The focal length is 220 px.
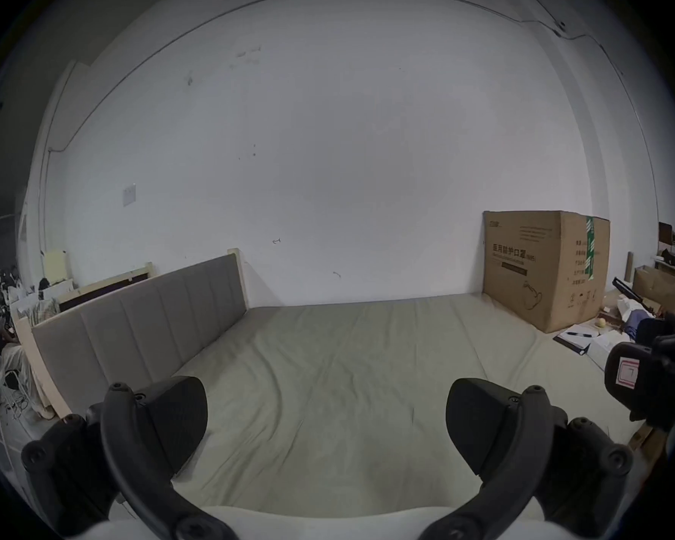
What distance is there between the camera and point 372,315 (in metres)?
1.02

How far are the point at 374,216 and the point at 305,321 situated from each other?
67.0cm

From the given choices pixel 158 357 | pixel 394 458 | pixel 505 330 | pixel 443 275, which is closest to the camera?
pixel 394 458

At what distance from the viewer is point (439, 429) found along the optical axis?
0.36m

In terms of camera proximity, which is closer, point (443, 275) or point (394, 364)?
point (394, 364)

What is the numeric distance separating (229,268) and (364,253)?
76.0 centimetres

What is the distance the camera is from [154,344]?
1.744 ft

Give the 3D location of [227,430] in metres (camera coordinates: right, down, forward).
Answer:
(-0.264, 0.392, 0.382)

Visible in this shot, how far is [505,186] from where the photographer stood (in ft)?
3.43

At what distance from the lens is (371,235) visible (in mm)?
1177

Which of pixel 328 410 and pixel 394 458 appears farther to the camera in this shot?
pixel 328 410

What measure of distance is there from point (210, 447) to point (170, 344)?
0.46 metres

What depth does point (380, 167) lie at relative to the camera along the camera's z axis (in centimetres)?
109.7

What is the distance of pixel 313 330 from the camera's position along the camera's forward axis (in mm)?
923

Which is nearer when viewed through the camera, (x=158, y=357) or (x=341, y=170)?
(x=158, y=357)

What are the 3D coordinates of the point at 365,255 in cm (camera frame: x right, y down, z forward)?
(15.4, -8.3, 120.1)

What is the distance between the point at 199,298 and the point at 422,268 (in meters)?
1.17

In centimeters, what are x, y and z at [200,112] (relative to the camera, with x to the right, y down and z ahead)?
(-95.4, -113.9, 105.4)

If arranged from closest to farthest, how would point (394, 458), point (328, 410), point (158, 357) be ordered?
1. point (394, 458)
2. point (328, 410)
3. point (158, 357)

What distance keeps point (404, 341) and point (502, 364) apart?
0.37 metres

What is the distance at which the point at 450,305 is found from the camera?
1.03 metres

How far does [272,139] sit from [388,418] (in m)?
1.40

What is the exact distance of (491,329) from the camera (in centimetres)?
72.9
